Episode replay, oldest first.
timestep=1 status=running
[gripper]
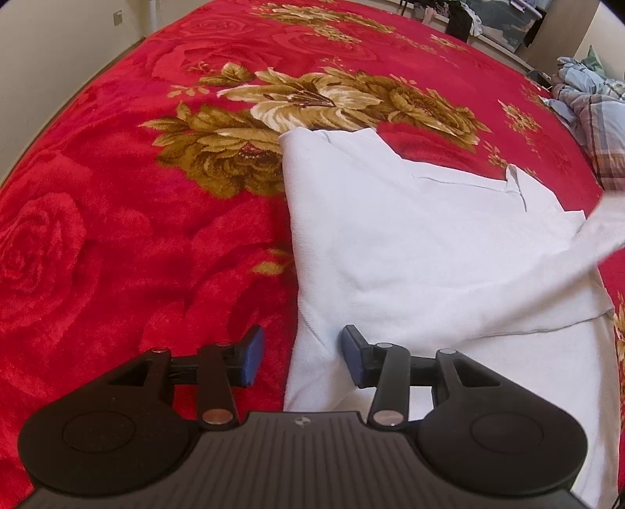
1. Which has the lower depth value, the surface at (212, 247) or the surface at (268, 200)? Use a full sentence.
Between the surface at (268, 200) and the surface at (212, 247), the nearer to the camera turns out to be the surface at (212, 247).
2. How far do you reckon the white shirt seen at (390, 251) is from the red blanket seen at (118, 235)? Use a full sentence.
The distance of the white shirt seen at (390, 251) from the red blanket seen at (118, 235) is about 201 millimetres.
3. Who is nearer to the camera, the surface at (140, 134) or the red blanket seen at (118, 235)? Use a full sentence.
Between the red blanket seen at (118, 235) and the surface at (140, 134), the nearer to the camera turns out to be the red blanket seen at (118, 235).
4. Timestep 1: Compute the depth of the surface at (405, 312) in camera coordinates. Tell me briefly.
The depth of the surface at (405, 312) is 177 millimetres.
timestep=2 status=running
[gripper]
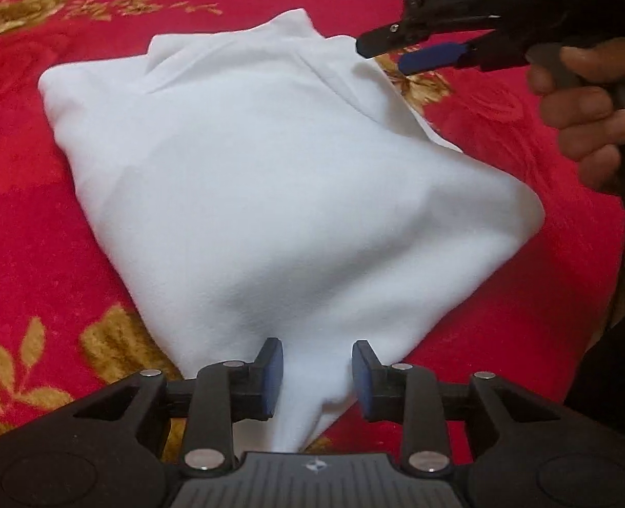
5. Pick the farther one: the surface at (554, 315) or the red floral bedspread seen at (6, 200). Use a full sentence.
When the surface at (554, 315) and the red floral bedspread seen at (6, 200) are compared by camera distance, the farther is the surface at (554, 315).
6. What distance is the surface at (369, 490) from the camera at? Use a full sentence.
From the lens, the surface at (369, 490) is about 53 millimetres away.
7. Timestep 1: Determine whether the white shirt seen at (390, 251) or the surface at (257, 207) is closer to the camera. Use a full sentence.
Of the white shirt seen at (390, 251) and the surface at (257, 207), the lower depth value goes to the white shirt seen at (390, 251).
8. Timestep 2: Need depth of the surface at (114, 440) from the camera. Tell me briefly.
The surface at (114, 440) sits 61 millimetres from the camera.
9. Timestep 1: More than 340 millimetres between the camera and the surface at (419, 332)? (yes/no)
No
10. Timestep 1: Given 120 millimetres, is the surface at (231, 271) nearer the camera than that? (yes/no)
No
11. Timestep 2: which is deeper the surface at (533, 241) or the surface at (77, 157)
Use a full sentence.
Between the surface at (533, 241) and the surface at (77, 157), the more distant from the lens is the surface at (533, 241).
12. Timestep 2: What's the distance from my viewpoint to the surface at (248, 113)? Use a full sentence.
From where the picture was taken, the surface at (248, 113) is about 200 millimetres away.
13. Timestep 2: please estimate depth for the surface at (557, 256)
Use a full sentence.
The z-distance from the camera to the surface at (557, 256) is 274 millimetres.
